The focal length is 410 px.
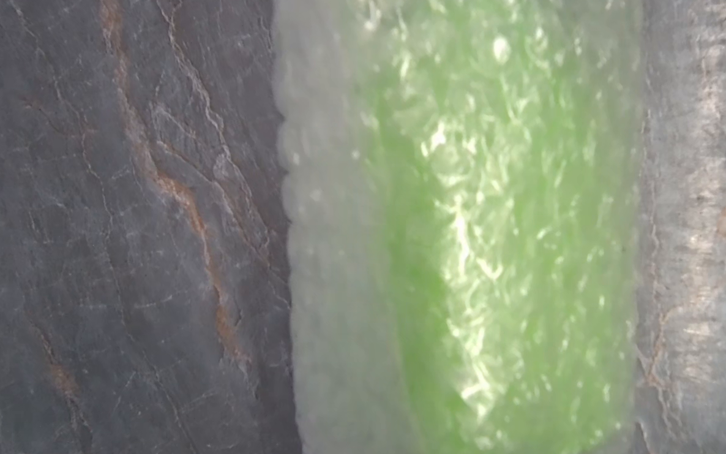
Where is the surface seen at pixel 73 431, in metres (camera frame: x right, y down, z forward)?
(-0.142, 0.098, 0.238)

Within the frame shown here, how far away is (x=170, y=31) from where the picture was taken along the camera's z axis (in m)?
0.204

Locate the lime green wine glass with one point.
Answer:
(494, 242)

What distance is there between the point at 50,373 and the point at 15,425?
39 mm

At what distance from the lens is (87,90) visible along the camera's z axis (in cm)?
22.3

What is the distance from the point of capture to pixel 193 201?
0.204 m

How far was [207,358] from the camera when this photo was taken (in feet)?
0.673

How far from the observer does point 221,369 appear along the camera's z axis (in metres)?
0.202

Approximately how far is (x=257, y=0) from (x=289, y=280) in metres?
0.108

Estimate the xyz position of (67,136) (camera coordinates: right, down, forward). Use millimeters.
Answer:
(-133, -38, 229)

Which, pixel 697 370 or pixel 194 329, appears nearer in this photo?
pixel 697 370

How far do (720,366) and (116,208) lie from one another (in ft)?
0.860

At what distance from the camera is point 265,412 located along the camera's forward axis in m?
0.195

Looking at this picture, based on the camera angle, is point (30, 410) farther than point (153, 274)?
Yes

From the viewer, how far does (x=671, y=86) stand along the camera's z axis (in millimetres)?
126

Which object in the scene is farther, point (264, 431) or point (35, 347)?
point (35, 347)

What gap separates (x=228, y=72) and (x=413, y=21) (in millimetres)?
148

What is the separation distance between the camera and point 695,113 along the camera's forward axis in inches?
4.87
